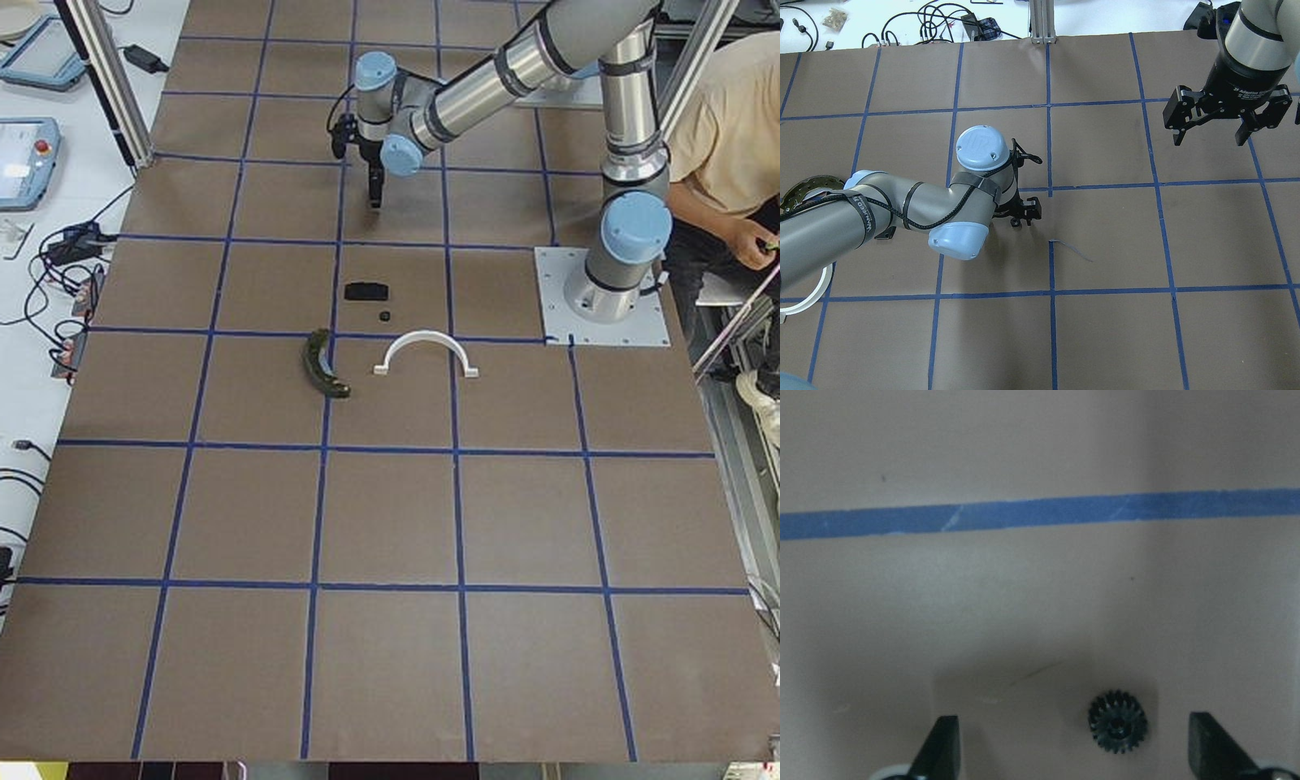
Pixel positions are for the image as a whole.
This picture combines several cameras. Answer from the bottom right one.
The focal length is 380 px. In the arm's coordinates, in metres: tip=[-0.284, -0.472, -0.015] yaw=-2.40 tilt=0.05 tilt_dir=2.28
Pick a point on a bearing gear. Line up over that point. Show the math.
Bearing gear: at (1116, 721)
Spot straight below the gripper: (1071, 721)
Error right in the image ≈ 0.017 m
Error up in the image ≈ 0.007 m
Image right, in the arm's axes = (cos(yaw), sin(yaw)) = (cos(-2.40), sin(-2.40)) = (-0.737, -0.675)
Image up, in the arm's axes = (-sin(yaw), cos(yaw)) = (0.675, -0.737)
Move = error right * image right + error up * image up = 0.017 * (-0.737, -0.675) + 0.007 * (0.675, -0.737) = (-0.008, -0.017) m
New position = tip + move = (-0.284, -0.472) + (-0.008, -0.017) = (-0.292, -0.489) m
Distance to move = sqrt((-0.008)^2 + (-0.017)^2) = 0.019 m
Lined up already (within 0.02 m)? 0.019 < 0.02, so yes
